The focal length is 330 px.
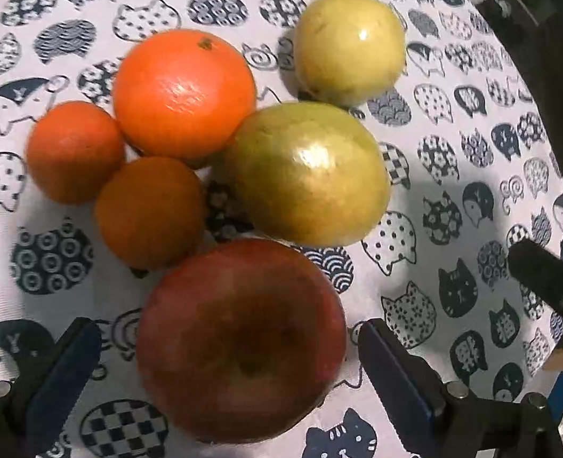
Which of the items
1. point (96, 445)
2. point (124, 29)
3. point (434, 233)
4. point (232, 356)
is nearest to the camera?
point (232, 356)

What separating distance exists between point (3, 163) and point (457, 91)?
0.337 meters

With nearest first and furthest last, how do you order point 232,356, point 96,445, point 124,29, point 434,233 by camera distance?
point 232,356, point 96,445, point 124,29, point 434,233

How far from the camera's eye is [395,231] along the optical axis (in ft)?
0.627

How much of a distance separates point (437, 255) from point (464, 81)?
0.178m

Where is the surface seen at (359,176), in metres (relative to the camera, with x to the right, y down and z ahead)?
(0.029, -0.019, 0.118)

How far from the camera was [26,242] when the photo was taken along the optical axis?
116mm

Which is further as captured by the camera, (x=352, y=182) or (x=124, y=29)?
(x=124, y=29)

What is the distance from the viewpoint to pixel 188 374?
83 mm

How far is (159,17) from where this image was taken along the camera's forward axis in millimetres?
164

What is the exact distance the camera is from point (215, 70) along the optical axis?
116 mm

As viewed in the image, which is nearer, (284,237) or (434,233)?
(284,237)

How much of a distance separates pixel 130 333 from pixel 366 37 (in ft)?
0.611

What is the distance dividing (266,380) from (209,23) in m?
0.198

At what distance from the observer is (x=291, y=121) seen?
11.3cm

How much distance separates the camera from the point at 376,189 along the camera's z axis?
12.5 centimetres

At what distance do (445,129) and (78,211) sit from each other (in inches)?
10.13

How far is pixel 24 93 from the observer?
0.412 feet

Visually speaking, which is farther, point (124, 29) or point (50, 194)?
point (124, 29)

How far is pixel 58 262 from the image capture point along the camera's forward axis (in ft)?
0.399

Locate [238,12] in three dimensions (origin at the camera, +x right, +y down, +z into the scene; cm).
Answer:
(-2.3, -14.6, 18.5)

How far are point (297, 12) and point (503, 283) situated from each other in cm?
25.2

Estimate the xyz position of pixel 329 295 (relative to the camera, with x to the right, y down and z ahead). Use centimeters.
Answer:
(1.6, 2.1, 10.2)
